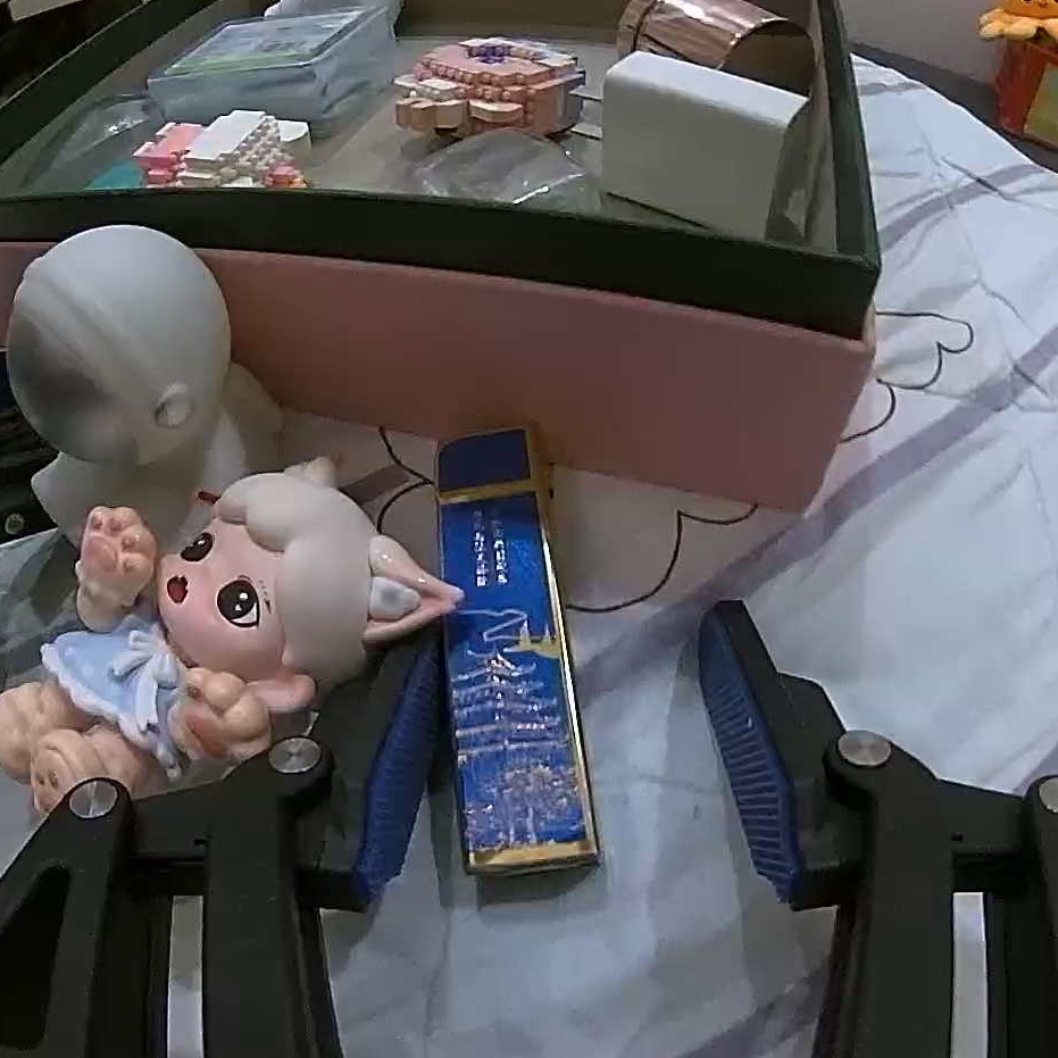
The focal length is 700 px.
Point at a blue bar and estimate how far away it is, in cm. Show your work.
Location: (513, 658)
Endpoints: (441, 662), (568, 646)
Span in pixels = √((568 − 441)² + (662 − 646)²) = 128 px
Physical span ≈ 2.0 cm
Depth = focal length × physical span ÷ span in pixels = 700 × 2.0 ÷ 128 = 10.9 cm
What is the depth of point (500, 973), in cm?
8.4
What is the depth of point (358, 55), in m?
0.217
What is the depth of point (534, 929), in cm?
8.9
